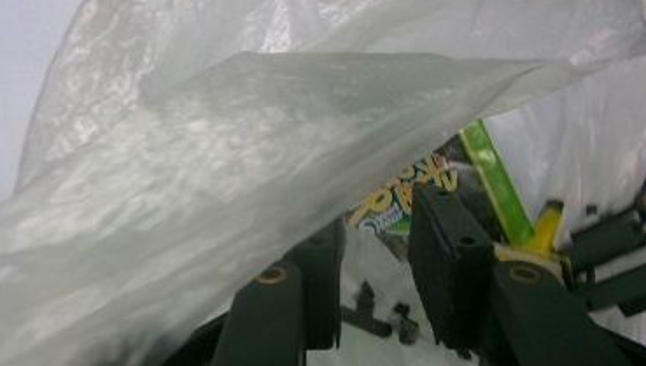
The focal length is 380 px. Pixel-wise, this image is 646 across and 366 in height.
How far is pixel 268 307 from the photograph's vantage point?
2.39 inches

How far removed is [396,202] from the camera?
0.171 metres

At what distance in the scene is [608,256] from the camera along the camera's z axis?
0.144 m

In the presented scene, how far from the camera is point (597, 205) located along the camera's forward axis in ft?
0.613

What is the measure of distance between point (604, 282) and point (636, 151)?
10.9cm

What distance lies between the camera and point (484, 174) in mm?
180

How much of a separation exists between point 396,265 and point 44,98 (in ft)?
0.641

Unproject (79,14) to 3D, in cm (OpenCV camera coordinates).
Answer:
(-13.7, -9.5, 22.1)

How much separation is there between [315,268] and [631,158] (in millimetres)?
216

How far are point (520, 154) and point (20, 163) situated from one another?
24.9 cm

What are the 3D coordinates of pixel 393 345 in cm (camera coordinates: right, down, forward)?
(2.9, 6.8, 15.5)

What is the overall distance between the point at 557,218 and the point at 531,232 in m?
0.017

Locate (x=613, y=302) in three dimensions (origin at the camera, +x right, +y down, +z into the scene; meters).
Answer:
(0.107, 0.044, 0.134)

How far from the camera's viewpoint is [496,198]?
176 mm

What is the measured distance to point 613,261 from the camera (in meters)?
0.145

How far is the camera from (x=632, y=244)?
0.140 m

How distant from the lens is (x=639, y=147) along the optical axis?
0.670 ft

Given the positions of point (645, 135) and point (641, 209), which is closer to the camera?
point (641, 209)

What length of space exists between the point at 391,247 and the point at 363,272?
1.7 centimetres
